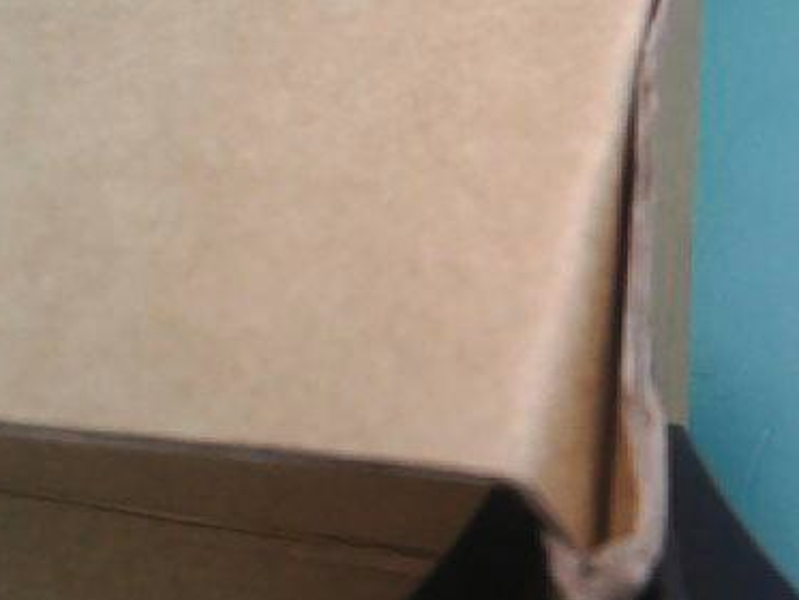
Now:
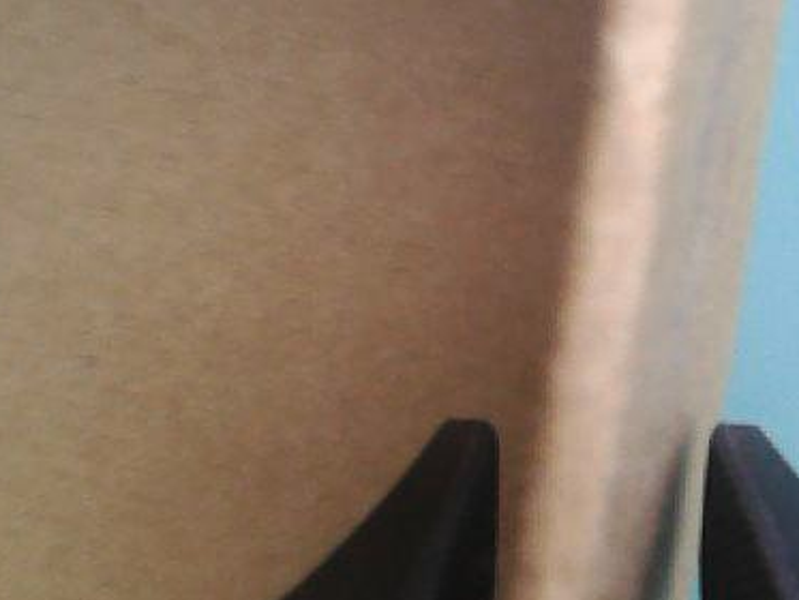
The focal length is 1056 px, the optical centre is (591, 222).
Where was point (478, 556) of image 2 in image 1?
on the gripper
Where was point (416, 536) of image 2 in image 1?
on the gripper
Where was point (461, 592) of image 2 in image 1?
on the gripper
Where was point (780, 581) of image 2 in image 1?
on the gripper
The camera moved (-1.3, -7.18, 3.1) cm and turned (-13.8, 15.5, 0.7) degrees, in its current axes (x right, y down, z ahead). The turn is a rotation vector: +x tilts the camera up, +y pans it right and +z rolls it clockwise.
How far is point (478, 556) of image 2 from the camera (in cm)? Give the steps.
In image 1: it moves with the camera, so can't triangulate
Depth ≈ 10.2 cm
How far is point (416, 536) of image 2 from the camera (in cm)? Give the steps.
In image 1: it moves with the camera, so can't triangulate
Depth ≈ 9.1 cm
